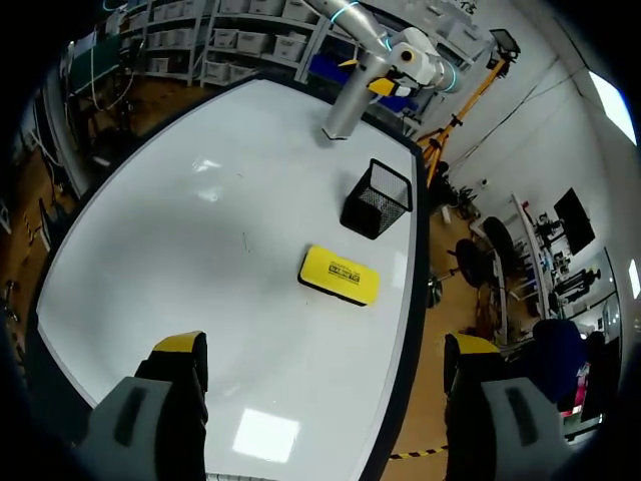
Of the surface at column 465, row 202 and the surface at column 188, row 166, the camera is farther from the surface at column 465, row 202.
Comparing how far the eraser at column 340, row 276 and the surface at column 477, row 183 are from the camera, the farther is the surface at column 477, row 183.
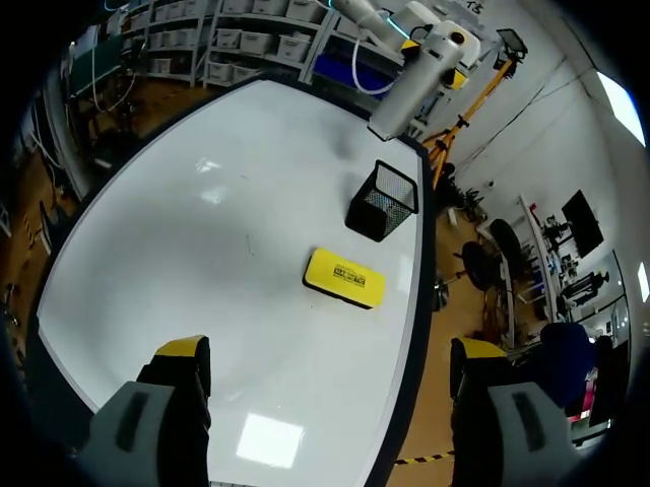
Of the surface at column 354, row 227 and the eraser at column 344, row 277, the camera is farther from the surface at column 354, row 227.
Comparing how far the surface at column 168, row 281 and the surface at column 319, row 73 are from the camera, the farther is the surface at column 319, row 73.
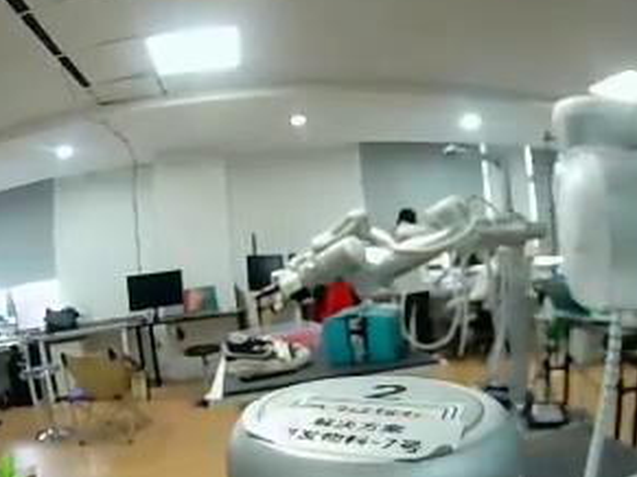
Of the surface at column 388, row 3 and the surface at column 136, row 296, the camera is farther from the surface at column 136, row 296.
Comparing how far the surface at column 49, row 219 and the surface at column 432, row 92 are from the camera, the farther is the surface at column 49, row 219.
